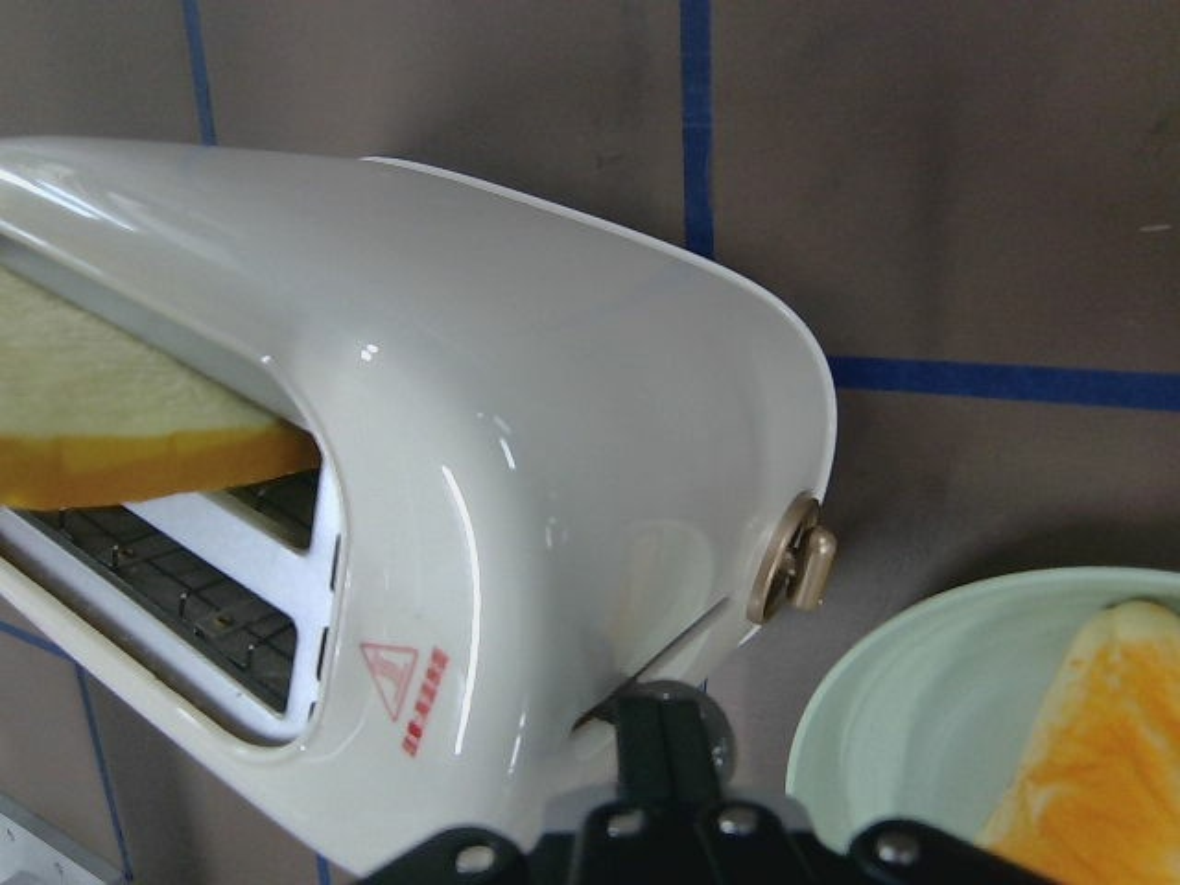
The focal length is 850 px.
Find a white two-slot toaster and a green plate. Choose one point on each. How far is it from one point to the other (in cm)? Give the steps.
White two-slot toaster: pixel (572, 424), depth ≈ 15.3 cm
Green plate: pixel (915, 727), depth ≈ 28.1 cm
Gap across the image ≈ 14.6 cm
Depth gap = 28.1 − 15.3 = 12.8 cm
Straight-line distance = √(gap across the image² + depth gap²) = √(14.6² + 12.8²) = 19.4 cm
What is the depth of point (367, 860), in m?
0.174
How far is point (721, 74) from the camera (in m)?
0.263
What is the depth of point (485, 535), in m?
0.140
